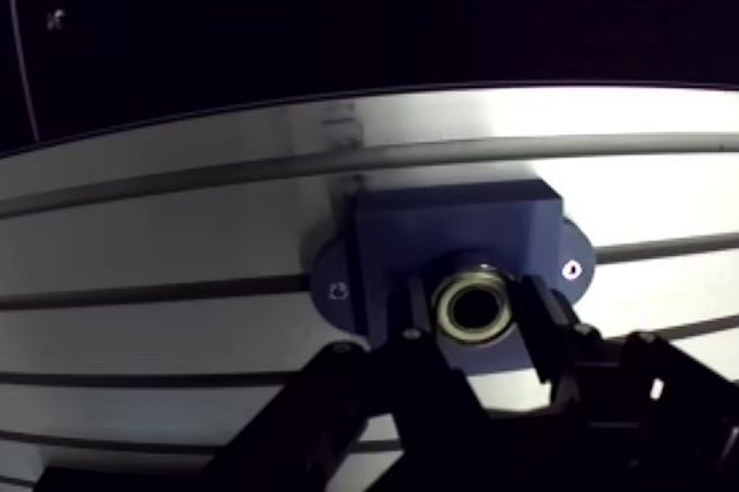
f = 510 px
Set the gripper width for the shiny round metal bearing seen at x=474, y=316: how wide is it? Measure in cm.
About 2.6 centimeters across.
What's the distance to the shiny round metal bearing seen at x=474, y=316 from the camera position? Measure in cm.
The camera is 18.0 centimeters from the shiny round metal bearing seen at x=474, y=316.
